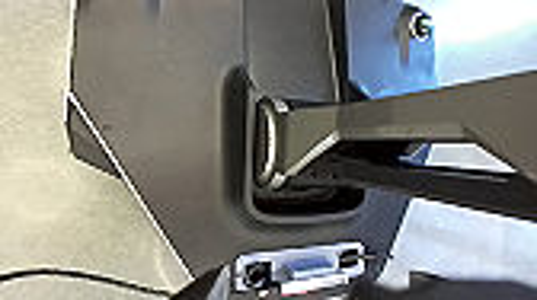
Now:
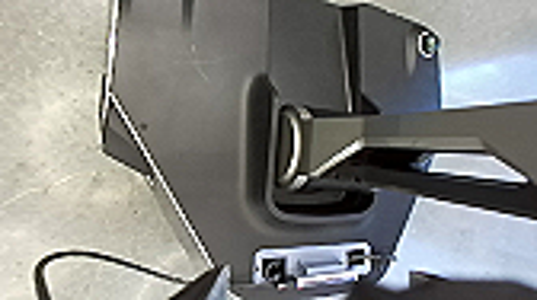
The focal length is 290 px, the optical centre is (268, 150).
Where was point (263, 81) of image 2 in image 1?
[239, 74]
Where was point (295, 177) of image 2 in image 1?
[273, 175]
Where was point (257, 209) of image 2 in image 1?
[236, 211]
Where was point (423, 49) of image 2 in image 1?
[417, 30]
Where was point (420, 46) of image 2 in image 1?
[413, 27]
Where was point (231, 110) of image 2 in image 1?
[204, 106]
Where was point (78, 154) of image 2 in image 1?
[60, 159]
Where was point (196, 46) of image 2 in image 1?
[164, 39]
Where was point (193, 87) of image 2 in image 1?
[161, 84]
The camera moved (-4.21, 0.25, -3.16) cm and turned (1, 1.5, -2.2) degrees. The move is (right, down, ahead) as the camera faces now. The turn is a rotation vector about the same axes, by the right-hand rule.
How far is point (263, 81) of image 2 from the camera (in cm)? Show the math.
Same point in image 1: (239, 74)
Lens distortion: small
Without the rotation = (239, 74) rotated by (-1, -1.5, 2.2) degrees = (234, 78)
Shift in x = 234 - 263 = -29 px
Pixels from centre = 234 - 268 = -34 px
Depth = (focal length * move right - pixels from centre * move ahead) / shift = (290 * (-4.21) - (-34) * (-3.16)) / (-29) = (-1220.9 - 107.44) / (-29) = -1328.34 / (-29) = 45.8 cm
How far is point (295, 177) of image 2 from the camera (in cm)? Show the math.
Same point in image 1: (273, 175)
Lens distortion: small
Without the rotation = (273, 175) rotated by (-1, -1.5, 2.2) degrees = (264, 180)
Shift in x = 264 - 295 = -31 px
Pixels from centre = 264 - 268 = -4 px
Depth = (focal length * move right - pixels from centre * move ahead) / shift = (290 * (-4.21) - (-4) * (-3.16)) / (-31) = (-1220.9 - 12.64) / (-31) = -1233.54 / (-31) = 39.8 cm
